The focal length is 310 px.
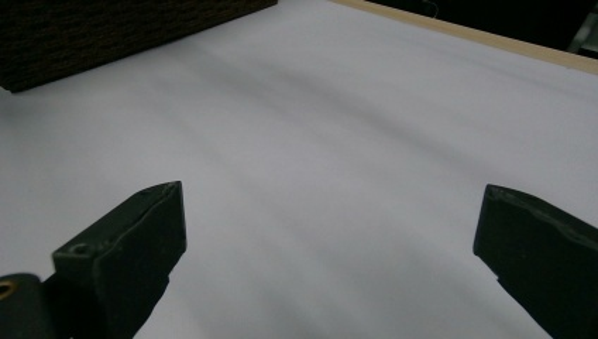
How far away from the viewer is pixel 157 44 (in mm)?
394

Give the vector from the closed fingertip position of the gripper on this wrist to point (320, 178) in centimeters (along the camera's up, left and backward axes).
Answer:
(-0.1, -0.8, -11.7)

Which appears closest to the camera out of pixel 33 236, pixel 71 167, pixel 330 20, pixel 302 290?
pixel 302 290

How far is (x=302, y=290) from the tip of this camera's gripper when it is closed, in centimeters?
8.5

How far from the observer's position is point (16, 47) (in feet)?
1.00

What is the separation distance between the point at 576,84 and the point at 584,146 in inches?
4.09

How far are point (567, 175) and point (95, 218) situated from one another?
0.34 meters

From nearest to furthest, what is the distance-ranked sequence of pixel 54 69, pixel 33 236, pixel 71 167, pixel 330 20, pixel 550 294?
pixel 550 294 < pixel 33 236 < pixel 71 167 < pixel 54 69 < pixel 330 20

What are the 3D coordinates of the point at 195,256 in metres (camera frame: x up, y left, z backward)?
(-0.054, 0.064, -0.188)

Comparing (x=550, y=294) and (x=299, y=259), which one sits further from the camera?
(x=299, y=259)

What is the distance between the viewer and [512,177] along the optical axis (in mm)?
224

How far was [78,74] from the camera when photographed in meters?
0.35

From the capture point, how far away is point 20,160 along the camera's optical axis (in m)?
0.26

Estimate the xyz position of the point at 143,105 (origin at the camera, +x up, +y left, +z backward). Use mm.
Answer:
(64, 156, -307)

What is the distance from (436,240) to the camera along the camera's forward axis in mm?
190

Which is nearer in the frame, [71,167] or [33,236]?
[33,236]

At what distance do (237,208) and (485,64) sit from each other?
1.038ft

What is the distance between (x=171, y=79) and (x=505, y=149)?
333mm

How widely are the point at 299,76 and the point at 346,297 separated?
9.40 inches

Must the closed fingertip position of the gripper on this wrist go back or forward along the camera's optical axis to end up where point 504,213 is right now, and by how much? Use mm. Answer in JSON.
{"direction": "back", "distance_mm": 34}

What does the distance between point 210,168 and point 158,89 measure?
14.5cm

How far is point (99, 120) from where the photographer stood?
292mm

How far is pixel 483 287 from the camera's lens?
0.17m

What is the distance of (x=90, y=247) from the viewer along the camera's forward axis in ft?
0.18

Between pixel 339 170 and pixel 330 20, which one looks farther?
pixel 330 20

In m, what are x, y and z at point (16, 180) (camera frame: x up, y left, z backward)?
(-0.009, 0.223, -0.241)

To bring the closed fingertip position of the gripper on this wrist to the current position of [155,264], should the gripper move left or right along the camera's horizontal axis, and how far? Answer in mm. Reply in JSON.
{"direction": "left", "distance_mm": 42}
